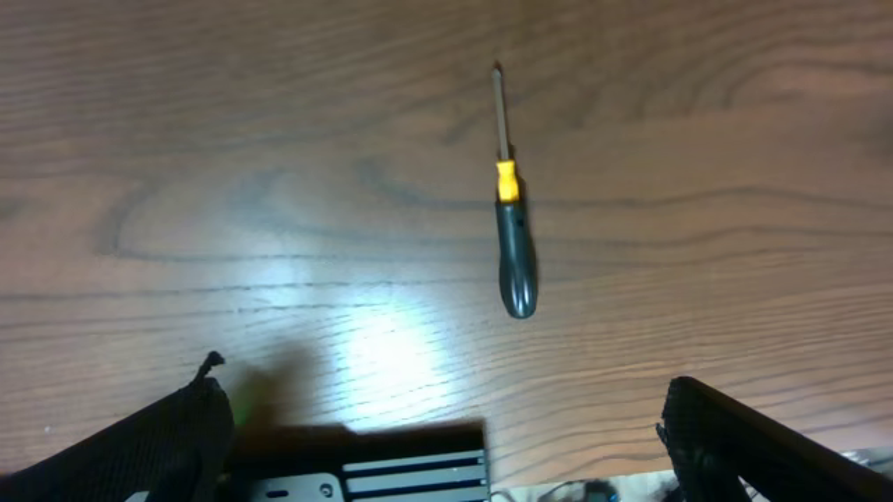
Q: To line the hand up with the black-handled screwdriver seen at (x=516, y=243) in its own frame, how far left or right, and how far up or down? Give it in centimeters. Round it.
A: It's 4 cm to the right and 4 cm down in the gripper's frame.
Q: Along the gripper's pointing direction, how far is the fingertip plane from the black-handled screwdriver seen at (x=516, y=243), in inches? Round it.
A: It's 7 in.
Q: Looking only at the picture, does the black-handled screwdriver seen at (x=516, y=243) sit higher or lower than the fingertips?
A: In the picture, the black-handled screwdriver seen at (x=516, y=243) appears higher than the fingertips.
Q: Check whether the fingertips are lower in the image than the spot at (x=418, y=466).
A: No.
